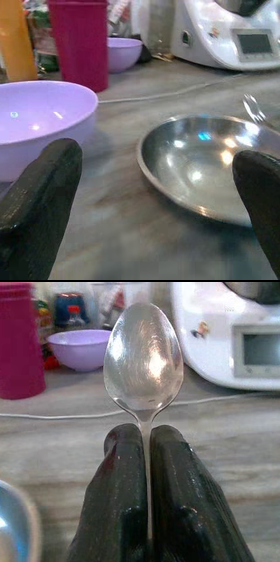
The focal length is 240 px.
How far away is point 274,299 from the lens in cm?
37.3

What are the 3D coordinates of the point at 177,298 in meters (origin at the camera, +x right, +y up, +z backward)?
(0.061, 0.201, -0.387)

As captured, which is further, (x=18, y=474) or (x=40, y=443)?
(x=40, y=443)

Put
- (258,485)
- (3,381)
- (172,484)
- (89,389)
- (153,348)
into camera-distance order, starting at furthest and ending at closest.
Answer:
1. (89,389)
2. (3,381)
3. (258,485)
4. (153,348)
5. (172,484)

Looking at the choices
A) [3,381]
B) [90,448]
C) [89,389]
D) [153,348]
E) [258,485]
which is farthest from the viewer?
[89,389]

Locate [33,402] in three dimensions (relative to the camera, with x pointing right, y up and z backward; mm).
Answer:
(-164, 29, -352)

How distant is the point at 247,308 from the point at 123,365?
13.55 inches

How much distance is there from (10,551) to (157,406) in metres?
0.131

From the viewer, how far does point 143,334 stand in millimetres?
126

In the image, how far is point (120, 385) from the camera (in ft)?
0.397

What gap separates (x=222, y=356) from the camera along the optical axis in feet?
1.188

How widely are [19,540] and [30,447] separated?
0.129m

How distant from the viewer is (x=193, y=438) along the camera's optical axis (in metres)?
0.276

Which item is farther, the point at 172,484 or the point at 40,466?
the point at 40,466

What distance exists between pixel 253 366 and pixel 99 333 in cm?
31.4

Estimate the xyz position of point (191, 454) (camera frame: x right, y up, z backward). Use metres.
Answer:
(0.016, -0.010, -0.075)

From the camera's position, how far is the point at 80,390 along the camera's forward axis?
391mm

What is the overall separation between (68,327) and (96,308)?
7.5 centimetres

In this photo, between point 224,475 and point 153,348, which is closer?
point 153,348

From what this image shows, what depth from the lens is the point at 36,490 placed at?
0.656 feet

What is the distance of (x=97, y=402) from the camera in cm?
35.5

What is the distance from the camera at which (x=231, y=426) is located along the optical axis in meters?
0.301

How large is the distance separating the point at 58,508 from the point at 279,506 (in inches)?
6.92
